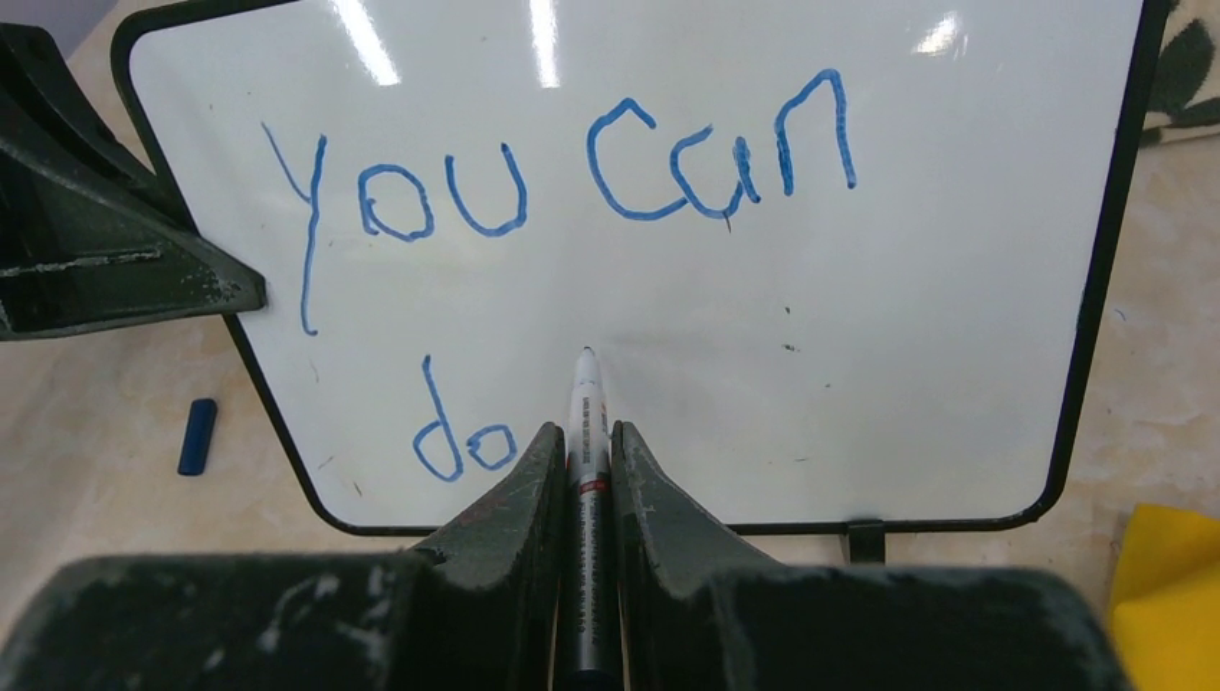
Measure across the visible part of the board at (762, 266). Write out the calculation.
Physical span ≈ 28.7 cm
Opposite edges: (249, 266), (1109, 266)
Span in pixels = 1109 − 249 = 860 px
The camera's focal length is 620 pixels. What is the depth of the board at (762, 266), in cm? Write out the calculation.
Distance from the camera = focal length × physical span ÷ span in pixels = 620 × 28.7 ÷ 860 = 20.7 cm
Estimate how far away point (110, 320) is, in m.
0.222
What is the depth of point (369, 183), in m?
0.207
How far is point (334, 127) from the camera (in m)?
0.198
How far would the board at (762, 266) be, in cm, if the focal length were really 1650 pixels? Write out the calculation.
Distance from the camera = focal length × physical span ÷ span in pixels = 1650 × 28.7 ÷ 860 = 55.1 cm
